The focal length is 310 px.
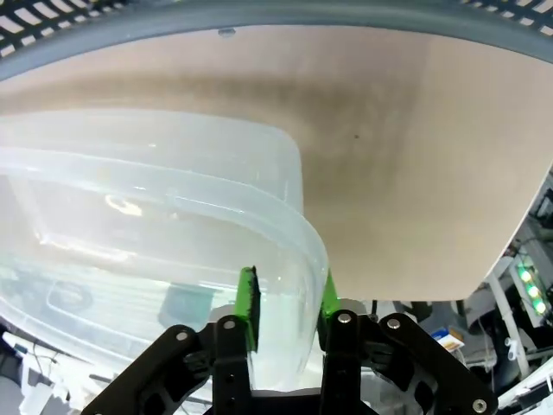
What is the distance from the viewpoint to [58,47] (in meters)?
0.16

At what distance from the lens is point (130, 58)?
0.557ft

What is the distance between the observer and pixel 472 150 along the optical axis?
0.20m

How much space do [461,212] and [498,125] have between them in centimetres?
8.0

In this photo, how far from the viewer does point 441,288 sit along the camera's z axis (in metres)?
0.29

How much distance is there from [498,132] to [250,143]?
0.18 m

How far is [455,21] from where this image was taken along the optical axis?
0.460 ft

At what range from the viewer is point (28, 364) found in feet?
2.41

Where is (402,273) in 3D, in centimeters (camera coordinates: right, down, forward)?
(12.0, 5.7, 28.2)

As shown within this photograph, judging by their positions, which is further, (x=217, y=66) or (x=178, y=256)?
(x=178, y=256)

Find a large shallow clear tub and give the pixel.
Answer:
(130, 200)

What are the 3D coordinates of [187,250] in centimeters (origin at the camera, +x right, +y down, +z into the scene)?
(-7.3, 2.9, 24.9)

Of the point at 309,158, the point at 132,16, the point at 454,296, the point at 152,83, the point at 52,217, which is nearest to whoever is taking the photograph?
the point at 132,16

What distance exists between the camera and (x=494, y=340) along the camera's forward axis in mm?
1594

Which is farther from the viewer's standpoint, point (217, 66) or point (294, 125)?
point (294, 125)

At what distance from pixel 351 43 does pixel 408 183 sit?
0.11 meters

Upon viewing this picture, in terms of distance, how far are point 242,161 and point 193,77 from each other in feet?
0.21

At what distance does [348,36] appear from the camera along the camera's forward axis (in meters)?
0.16
